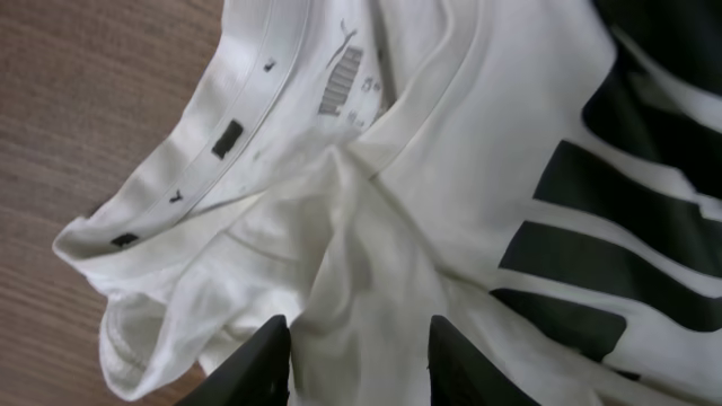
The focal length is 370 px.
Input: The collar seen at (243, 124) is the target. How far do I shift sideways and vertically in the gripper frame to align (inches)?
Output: 1.4 in to the left, then 1.8 in up
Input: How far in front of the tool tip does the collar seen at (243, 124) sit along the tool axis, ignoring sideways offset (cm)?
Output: approx. 3.7 cm
